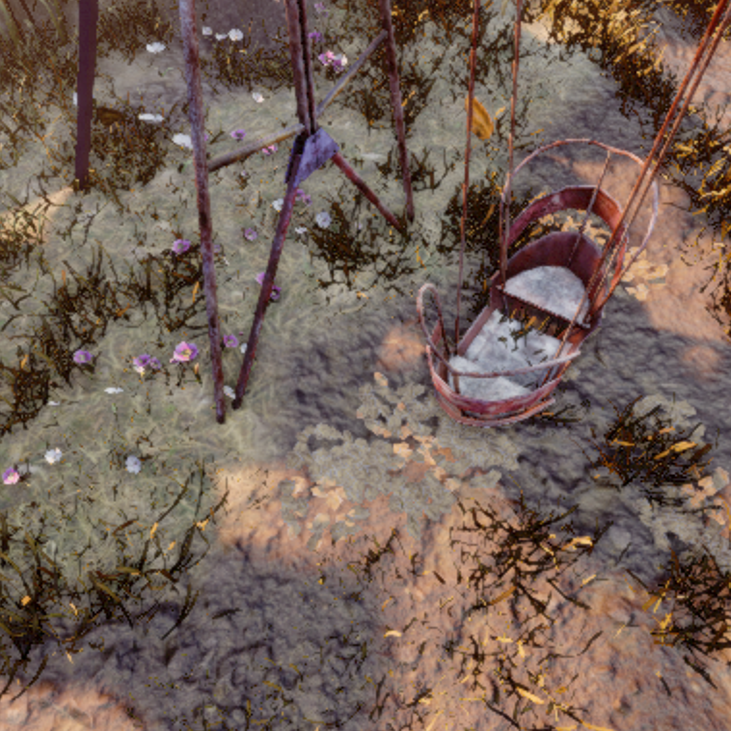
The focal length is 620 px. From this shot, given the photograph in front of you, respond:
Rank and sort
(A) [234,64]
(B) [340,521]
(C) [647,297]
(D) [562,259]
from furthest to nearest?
1. (A) [234,64]
2. (C) [647,297]
3. (D) [562,259]
4. (B) [340,521]

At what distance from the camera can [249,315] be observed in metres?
5.95

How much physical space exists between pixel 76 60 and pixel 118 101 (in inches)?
55.0

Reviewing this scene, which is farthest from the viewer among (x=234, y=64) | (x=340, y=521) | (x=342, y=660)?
(x=234, y=64)

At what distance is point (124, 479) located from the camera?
4883mm

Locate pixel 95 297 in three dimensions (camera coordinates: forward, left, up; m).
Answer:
(5.82, 2.48, 0.59)

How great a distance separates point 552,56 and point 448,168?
8.82ft

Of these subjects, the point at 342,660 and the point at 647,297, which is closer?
the point at 342,660

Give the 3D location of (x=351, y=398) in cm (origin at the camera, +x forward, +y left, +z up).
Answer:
(546, 11, -31)

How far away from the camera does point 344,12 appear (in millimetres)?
8977

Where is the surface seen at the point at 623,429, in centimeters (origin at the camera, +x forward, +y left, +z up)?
(491, -209, -53)

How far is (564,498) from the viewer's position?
4813 millimetres

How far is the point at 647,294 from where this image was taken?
250 inches

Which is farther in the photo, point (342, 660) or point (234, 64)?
point (234, 64)

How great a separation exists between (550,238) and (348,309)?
198cm

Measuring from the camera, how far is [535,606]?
419 cm

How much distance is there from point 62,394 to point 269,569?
2506mm

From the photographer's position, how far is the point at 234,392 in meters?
5.39

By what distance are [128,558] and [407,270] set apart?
371 cm

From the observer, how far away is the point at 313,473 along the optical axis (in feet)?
16.1

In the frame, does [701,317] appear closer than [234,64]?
Yes

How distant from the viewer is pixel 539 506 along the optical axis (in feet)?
14.7

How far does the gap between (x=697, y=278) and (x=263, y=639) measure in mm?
5424
